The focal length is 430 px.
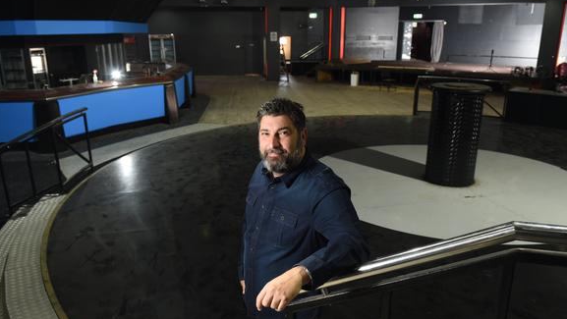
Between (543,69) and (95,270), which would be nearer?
(95,270)

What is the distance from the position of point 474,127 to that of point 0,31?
8.84 m

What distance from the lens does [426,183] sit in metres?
5.26

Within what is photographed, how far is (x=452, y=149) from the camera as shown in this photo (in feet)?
16.5

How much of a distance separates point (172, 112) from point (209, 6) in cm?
891

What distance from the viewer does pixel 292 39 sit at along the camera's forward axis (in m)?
20.4

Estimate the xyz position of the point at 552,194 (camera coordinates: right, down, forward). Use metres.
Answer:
(3.00, 0.39, 4.82)

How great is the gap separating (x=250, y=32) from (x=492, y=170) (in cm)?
1605

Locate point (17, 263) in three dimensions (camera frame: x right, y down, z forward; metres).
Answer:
(-2.22, 0.87, 3.57)

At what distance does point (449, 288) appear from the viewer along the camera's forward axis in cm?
308

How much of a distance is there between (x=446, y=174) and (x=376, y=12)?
46.5 feet

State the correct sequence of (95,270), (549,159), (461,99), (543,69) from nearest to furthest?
1. (95,270)
2. (461,99)
3. (549,159)
4. (543,69)

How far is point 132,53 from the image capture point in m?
19.0

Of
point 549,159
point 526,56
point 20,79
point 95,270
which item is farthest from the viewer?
point 526,56

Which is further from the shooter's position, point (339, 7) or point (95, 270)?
point (339, 7)

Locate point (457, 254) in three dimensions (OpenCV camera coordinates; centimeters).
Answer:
(63, 35, 157)

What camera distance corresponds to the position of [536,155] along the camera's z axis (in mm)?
6409

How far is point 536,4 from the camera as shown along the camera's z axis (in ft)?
52.3

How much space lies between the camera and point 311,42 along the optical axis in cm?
2047

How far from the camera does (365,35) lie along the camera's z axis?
18.0m

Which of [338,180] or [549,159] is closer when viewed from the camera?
[338,180]

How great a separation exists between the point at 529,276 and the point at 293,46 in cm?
1844

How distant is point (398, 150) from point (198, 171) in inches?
121
